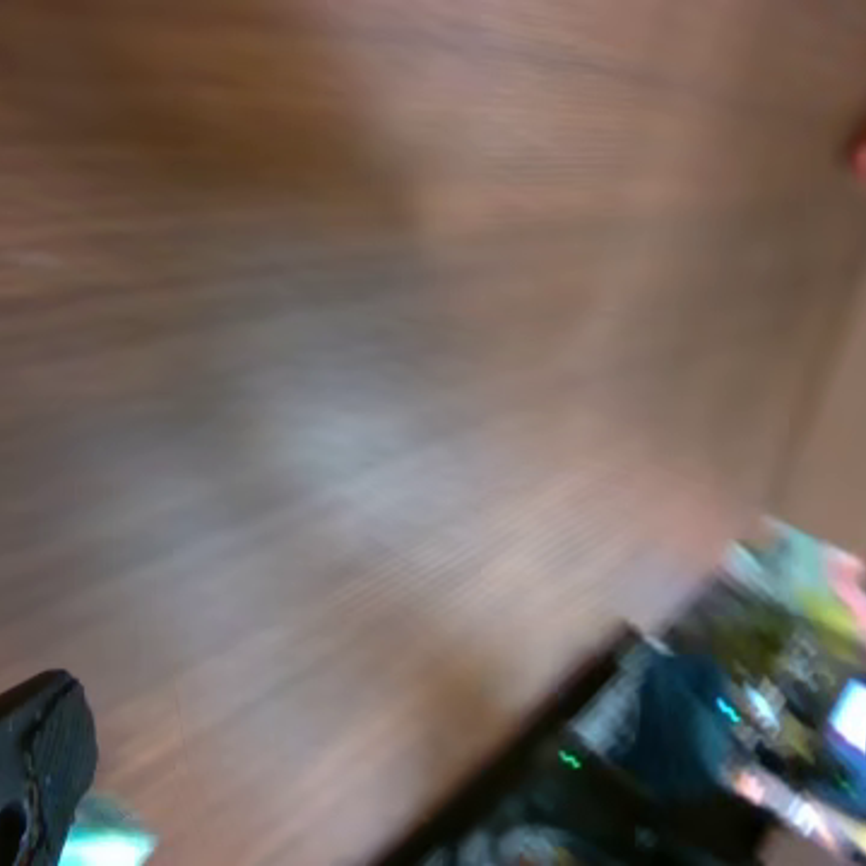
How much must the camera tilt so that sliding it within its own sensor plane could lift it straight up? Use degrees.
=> around 33 degrees
